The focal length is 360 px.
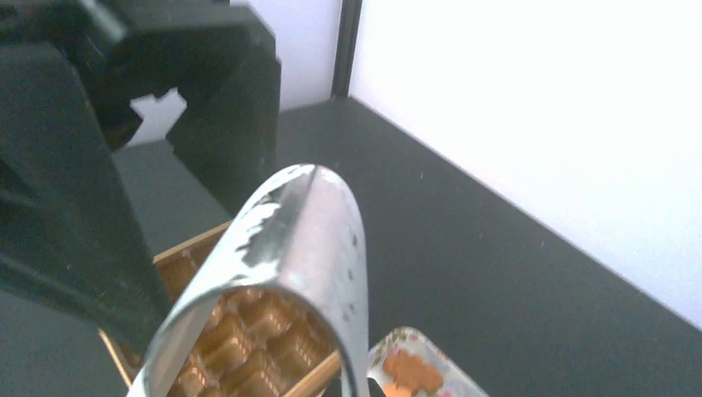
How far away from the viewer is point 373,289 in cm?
41.1

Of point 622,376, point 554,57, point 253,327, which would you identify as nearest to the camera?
point 253,327

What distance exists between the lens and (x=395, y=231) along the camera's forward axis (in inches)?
19.43

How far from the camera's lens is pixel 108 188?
0.076 meters

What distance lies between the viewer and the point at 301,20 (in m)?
0.688

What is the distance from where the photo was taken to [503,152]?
0.582 m

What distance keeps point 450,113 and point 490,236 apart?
9.44 inches

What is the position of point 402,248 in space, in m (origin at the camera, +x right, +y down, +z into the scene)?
(0.073, 0.064, 0.470)

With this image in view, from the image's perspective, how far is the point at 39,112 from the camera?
2.42 inches

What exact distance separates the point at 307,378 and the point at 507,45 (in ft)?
1.687

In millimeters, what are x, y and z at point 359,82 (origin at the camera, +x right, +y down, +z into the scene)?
(28, -262, 798)

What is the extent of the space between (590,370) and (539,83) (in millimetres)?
370

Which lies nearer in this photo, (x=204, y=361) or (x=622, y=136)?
(x=204, y=361)

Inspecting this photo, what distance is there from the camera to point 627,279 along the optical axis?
1.631 feet

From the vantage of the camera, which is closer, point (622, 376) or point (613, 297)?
point (622, 376)

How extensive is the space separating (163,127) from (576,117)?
65.6 centimetres

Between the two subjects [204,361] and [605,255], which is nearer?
[204,361]

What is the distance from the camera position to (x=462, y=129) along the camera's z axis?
24.74 inches

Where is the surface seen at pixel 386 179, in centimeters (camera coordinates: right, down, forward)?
(6.4, -3.3, 58.5)

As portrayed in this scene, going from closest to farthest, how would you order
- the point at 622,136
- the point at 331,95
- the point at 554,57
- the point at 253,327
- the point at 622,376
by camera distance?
the point at 253,327, the point at 622,376, the point at 622,136, the point at 554,57, the point at 331,95

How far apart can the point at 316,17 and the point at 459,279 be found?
564mm

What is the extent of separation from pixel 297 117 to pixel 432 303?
0.442 m

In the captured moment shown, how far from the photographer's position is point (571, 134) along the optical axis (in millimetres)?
492
